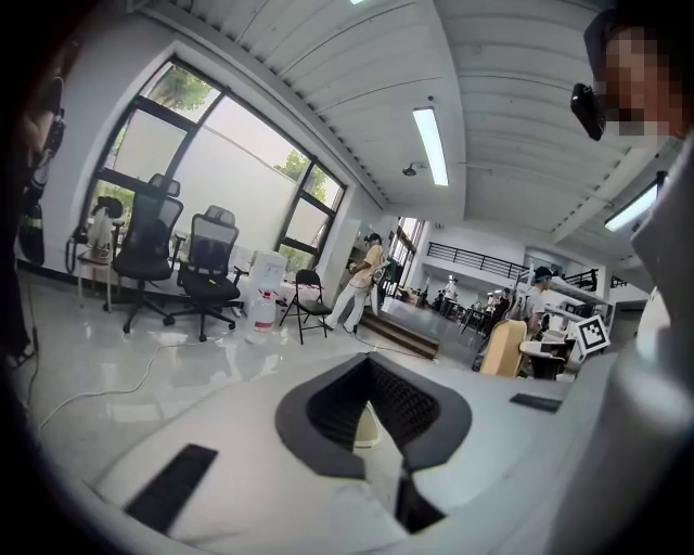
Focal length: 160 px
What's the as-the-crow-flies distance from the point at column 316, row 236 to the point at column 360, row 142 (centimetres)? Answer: 172 centimetres
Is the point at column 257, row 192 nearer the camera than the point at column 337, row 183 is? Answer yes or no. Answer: yes
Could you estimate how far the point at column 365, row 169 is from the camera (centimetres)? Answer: 268 centimetres
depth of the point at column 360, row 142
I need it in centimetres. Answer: 201 centimetres
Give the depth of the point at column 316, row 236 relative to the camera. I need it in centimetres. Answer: 288 centimetres
